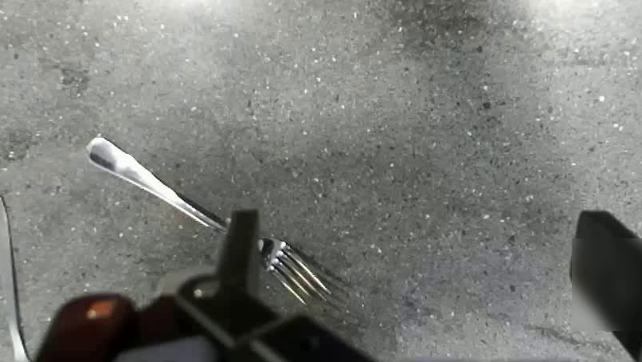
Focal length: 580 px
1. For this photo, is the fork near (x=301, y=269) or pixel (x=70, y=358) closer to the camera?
pixel (x=70, y=358)
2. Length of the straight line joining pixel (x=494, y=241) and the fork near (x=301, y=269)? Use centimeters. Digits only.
12.9
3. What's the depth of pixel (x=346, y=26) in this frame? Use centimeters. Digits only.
36.4
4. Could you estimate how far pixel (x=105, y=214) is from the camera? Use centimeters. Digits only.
42.2
